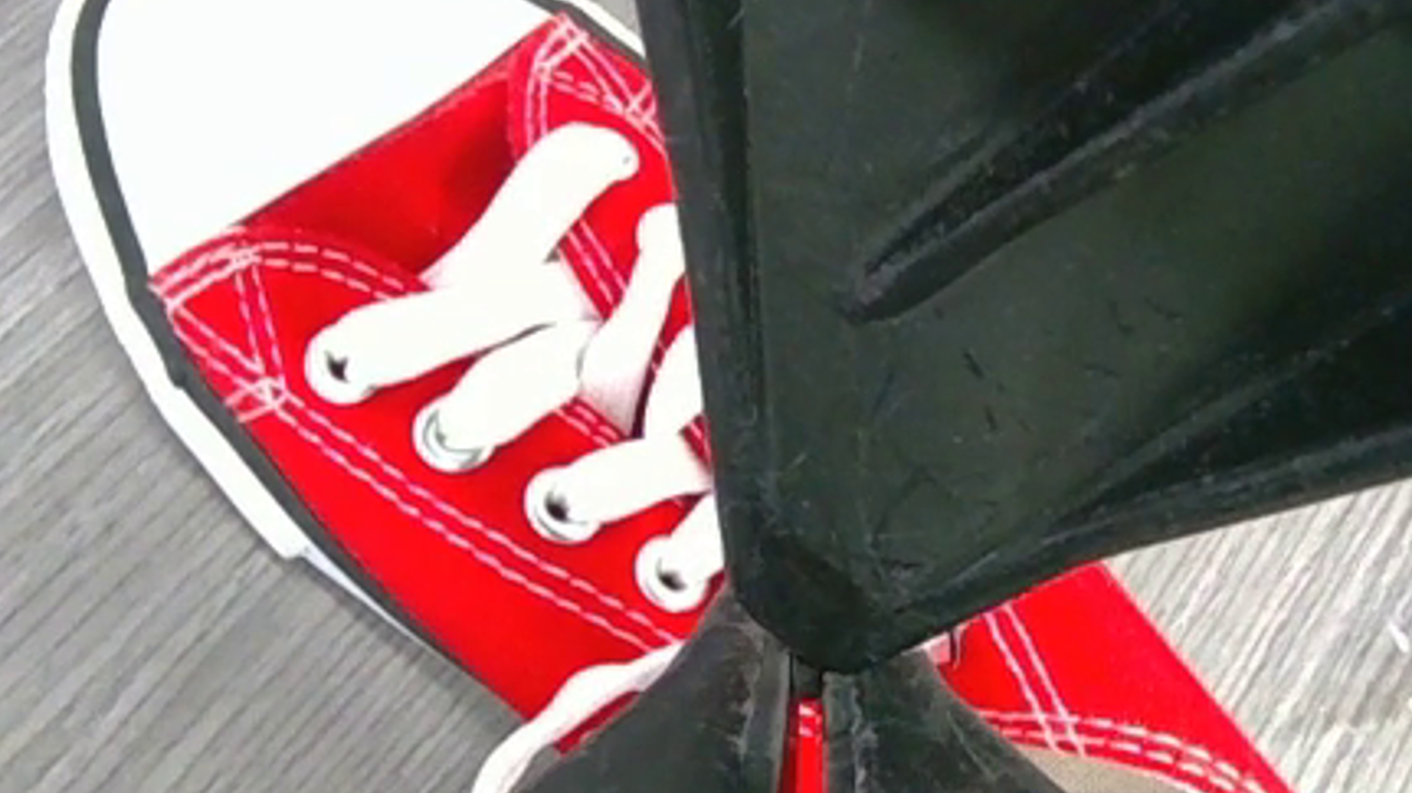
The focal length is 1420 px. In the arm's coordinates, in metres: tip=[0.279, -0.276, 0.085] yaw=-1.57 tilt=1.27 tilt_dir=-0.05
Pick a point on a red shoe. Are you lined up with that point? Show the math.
Red shoe: at (352, 113)
Where the gripper would land if lowered vertically: (797, 599)
Gap right in the image ≈ -0.057 m
Gap up in the image ≈ 0.069 m
Image right, in the arm's axes = (cos(yaw), sin(yaw)) = (cos(-1.57), sin(-1.57)) = (0.001, -1.000)
Image up, in the arm's axes = (-sin(yaw), cos(yaw)) = (1.000, 0.001)
Move = gap right · image right + gap up · image up = -0.057 · (0.001, -1.000) + 0.069 · (1.000, 0.001) = (0.069, 0.057) m
Target = tip + move = (0.279, -0.276) + (0.069, 0.057) = (0.348, -0.219) m
Distance to move = √(0.069² + 0.057²) = 0.089 m
Lined up (within 0.02 m)? 0.089 ≥ 0.02, so no
